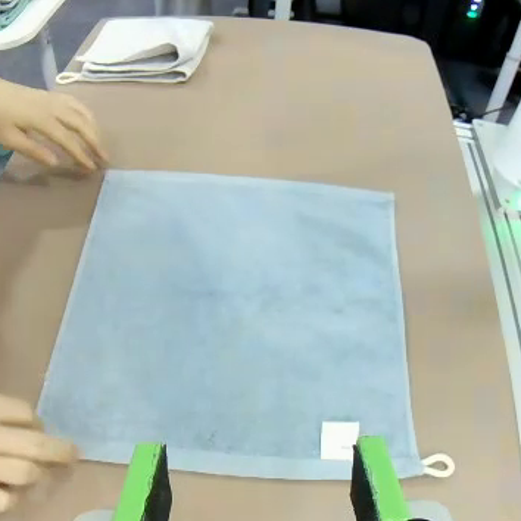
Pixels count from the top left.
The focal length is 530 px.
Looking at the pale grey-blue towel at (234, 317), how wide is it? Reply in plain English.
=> The width across the pale grey-blue towel at (234, 317) works out to 0.331 metres.
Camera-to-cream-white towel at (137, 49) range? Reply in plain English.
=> In camera coordinates, the cream-white towel at (137, 49) has a depth of 0.733 metres.
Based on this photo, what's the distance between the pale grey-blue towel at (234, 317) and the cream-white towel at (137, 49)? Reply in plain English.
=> The Euclidean distance from the pale grey-blue towel at (234, 317) to the cream-white towel at (137, 49) measures 0.501 metres.
